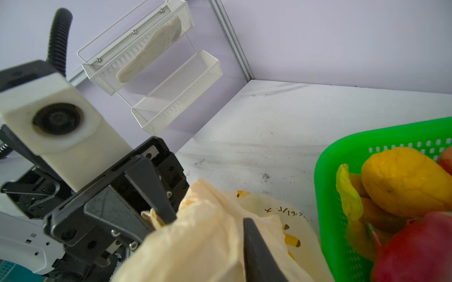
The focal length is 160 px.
Prompt: Which side of the green basket at (385, 137) are the gripper jaws on in the image, right or left?
A) left
B) right
Response: A) left

Prompt: Please indicate whether the yellow fake fruit at (407, 183) is to the right or left of the gripper jaws in the image.
A) right
B) left
Response: A) right

Prompt: To be placed on the green basket at (385, 137), does the yellow fake fruit at (407, 183) have to go down or up in the frame?
A) down
B) up
Response: B) up

